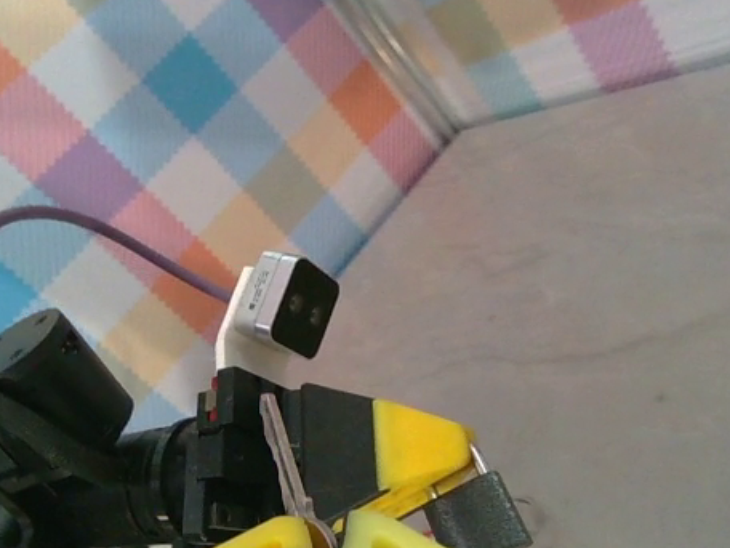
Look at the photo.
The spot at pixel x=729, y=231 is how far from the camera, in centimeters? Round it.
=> 45 centimeters
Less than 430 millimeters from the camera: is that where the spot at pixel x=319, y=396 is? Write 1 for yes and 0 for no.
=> 1
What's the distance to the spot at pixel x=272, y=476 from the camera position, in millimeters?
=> 249 millimeters
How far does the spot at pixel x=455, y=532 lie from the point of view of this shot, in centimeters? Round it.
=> 23 centimeters
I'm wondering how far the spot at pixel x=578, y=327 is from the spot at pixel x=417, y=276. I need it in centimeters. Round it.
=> 24 centimeters
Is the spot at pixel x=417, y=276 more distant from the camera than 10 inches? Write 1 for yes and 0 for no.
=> 1
